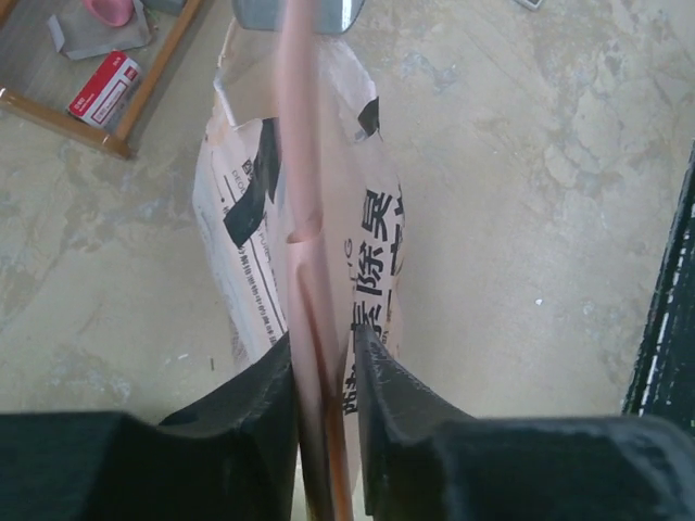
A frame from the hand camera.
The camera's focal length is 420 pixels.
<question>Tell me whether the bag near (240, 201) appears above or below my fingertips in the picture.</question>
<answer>above</answer>
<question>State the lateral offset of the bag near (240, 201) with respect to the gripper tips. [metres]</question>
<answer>left 0.046 metres</answer>
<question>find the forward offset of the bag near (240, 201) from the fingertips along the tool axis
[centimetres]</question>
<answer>approximately 8.0 centimetres</answer>
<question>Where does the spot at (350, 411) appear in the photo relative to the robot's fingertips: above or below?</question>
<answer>below</answer>
